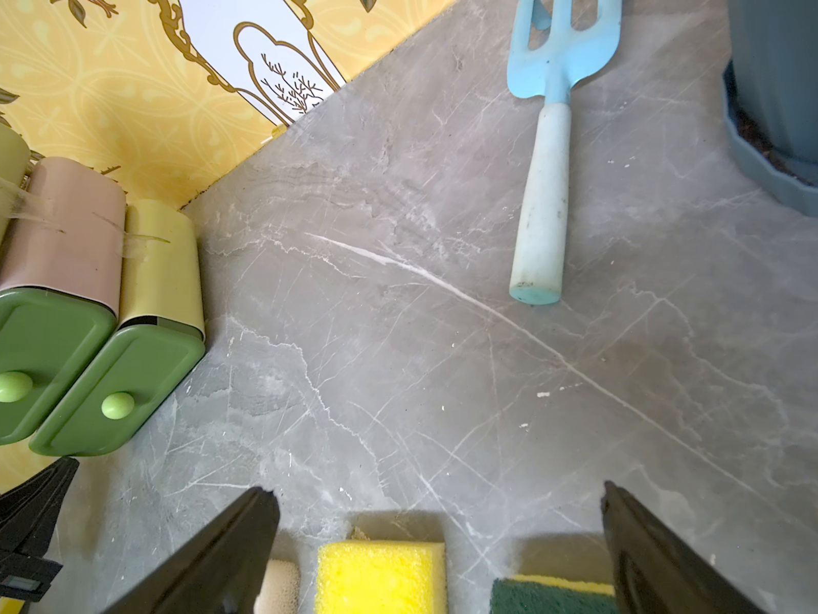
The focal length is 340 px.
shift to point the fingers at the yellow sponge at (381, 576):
left by 24 millimeters and down by 99 millimeters
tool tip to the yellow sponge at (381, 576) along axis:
35 millimeters
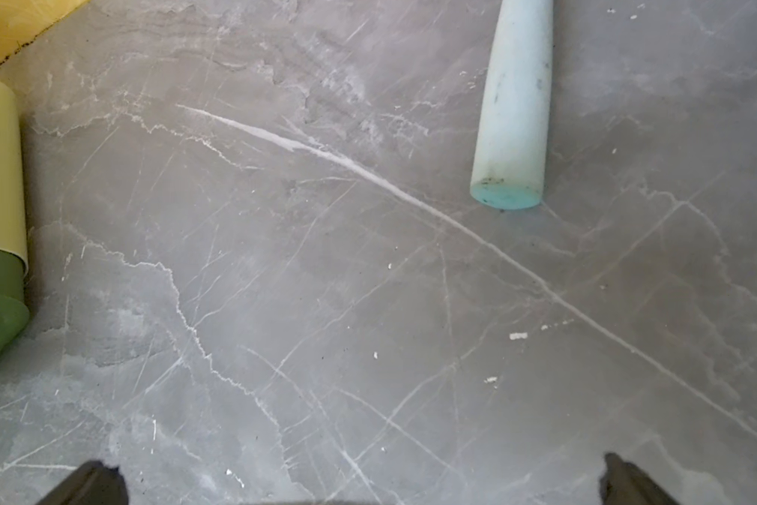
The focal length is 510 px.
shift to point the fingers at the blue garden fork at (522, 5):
right by 67 millimeters and up by 63 millimeters
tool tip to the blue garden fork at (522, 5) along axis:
145 millimeters
